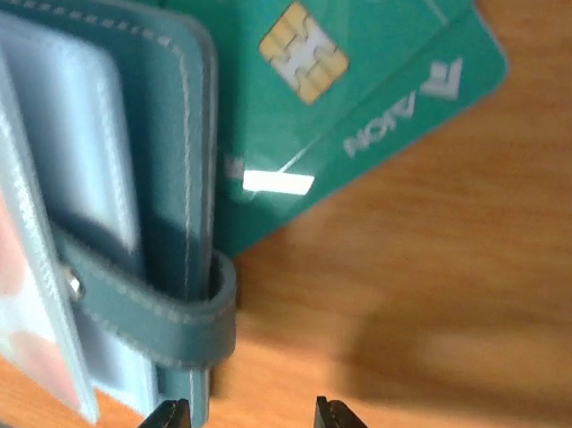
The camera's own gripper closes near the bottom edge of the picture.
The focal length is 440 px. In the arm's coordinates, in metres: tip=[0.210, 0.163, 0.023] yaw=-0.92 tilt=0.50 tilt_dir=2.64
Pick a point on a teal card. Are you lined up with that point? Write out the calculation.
Teal card: pixel (461, 66)
Spot straight below the gripper: (279, 375)
Error right in the picture ≈ 0.022 m
Error up in the picture ≈ 0.072 m
Picture right, in the arm's axes = (cos(yaw), sin(yaw)) = (cos(-0.92), sin(-0.92)) = (0.606, -0.796)
Picture up, in the arm's axes = (-sin(yaw), cos(yaw)) = (0.796, 0.606)
Move = error right × picture right + error up × picture up = 0.022 × (0.606, -0.796) + 0.072 × (0.796, 0.606) = (0.071, 0.026) m
Goal = tip + move = (0.210, 0.163) + (0.071, 0.026) = (0.281, 0.189) m
Length of the move = √(0.071² + 0.026²) = 0.076 m
Lined up (within 0.02 m)? 0.076 ≥ 0.02, so no
